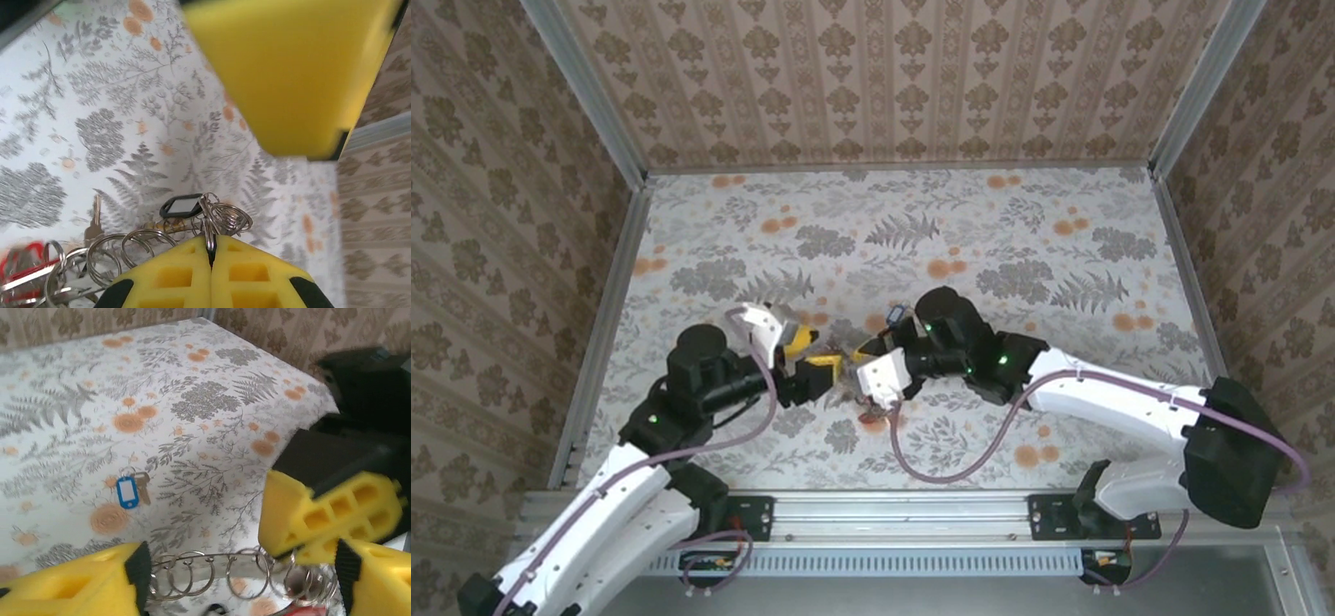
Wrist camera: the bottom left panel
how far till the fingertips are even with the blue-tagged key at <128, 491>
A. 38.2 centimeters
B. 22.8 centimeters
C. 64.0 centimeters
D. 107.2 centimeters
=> B
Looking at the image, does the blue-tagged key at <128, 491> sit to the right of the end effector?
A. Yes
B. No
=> B
